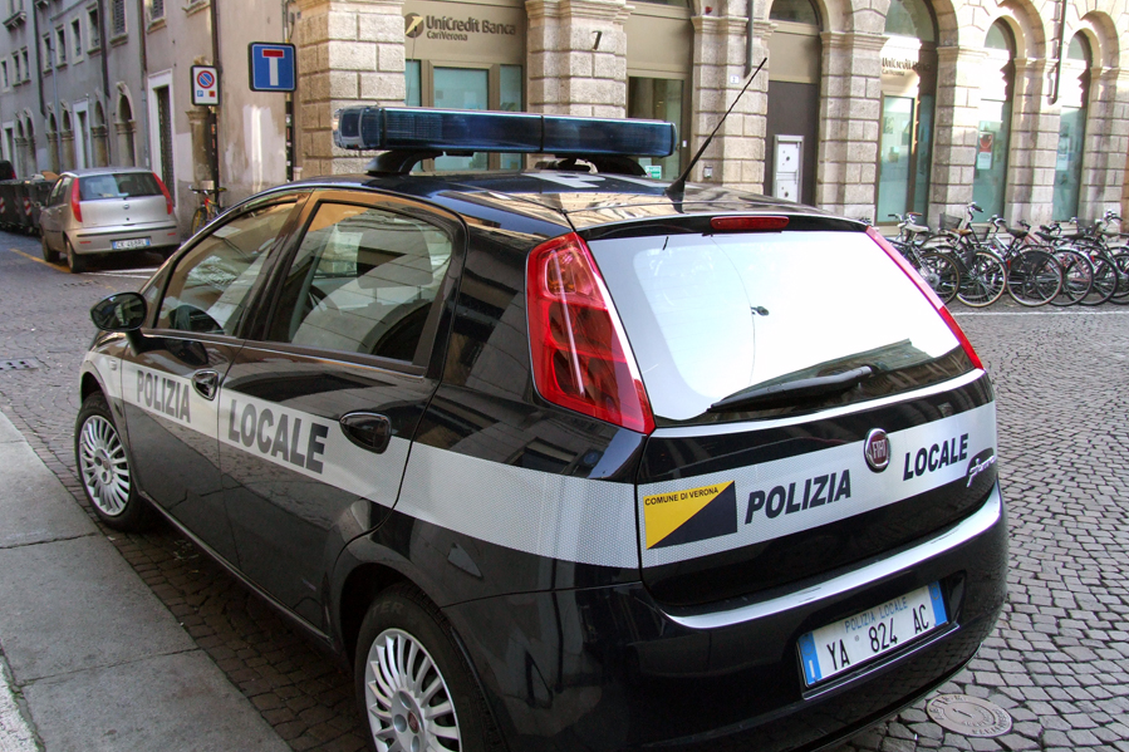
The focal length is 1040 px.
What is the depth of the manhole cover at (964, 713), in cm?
313.3
